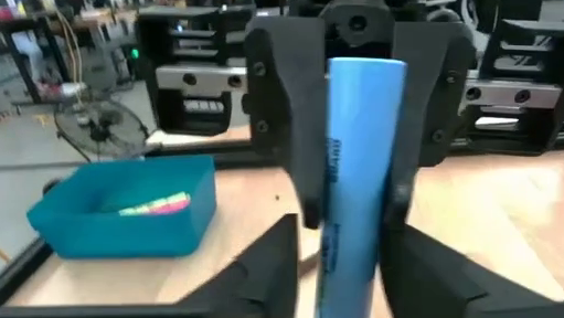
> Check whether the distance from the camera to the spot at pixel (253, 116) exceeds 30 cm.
no
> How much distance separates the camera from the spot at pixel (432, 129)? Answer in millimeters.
141 mm
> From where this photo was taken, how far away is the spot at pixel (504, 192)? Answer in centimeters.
43.2 cm
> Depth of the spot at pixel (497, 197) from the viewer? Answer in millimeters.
425 mm
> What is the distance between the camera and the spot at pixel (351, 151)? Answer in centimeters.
8.8 cm
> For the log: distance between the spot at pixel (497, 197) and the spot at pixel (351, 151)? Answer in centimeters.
42.2 cm
